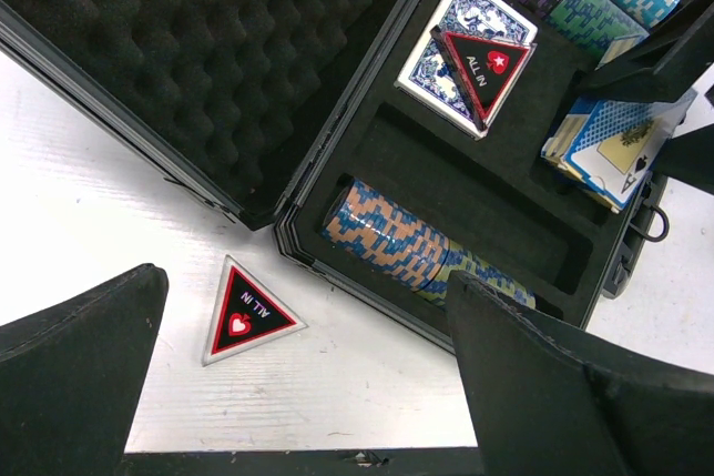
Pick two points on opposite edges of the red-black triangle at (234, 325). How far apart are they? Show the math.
Physical span ~ 4.9 cm
Endpoints: (210, 352), (264, 293)
Apparent span = sqrt((264 - 210)**2 + (352 - 293)**2) = 80 px
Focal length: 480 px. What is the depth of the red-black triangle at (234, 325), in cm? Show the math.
Distance = focal length * physical span / apparent span = 480 * 4.9 / 80 = 29.4 cm
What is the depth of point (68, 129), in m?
0.29
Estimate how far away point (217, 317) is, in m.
0.30
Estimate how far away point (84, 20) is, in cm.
17.2
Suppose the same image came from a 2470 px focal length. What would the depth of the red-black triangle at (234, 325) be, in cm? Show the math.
Distance = focal length * physical span / apparent span = 2470 * 4.9 / 80 = 151.3 cm
